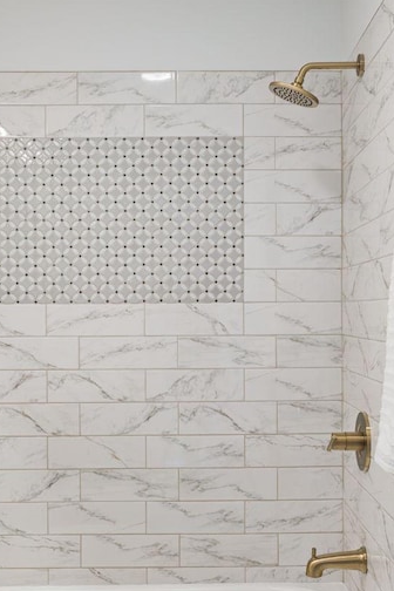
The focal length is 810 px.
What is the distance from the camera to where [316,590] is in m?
2.90

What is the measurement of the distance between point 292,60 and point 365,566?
1.83 meters

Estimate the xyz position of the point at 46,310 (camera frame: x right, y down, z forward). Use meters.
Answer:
(-0.57, 0.06, 3.05)

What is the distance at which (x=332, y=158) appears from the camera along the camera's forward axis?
306 cm

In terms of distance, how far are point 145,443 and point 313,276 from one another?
89 centimetres

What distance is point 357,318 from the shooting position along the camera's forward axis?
9.03 feet

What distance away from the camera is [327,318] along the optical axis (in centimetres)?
305

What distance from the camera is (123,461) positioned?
3031 mm

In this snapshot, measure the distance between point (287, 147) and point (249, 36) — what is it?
0.43m

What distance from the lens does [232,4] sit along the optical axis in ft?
10.0

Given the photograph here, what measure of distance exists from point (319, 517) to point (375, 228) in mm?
1197

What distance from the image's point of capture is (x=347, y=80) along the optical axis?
2.96m

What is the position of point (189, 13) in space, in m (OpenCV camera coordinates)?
(-0.03, -1.05, 3.06)

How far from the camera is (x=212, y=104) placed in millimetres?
3054

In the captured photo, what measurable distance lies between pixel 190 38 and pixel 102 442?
1.55m

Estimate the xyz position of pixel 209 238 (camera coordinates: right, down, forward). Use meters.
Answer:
(0.05, -0.21, 3.05)

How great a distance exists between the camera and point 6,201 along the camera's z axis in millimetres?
3066

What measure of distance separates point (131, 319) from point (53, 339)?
0.30m
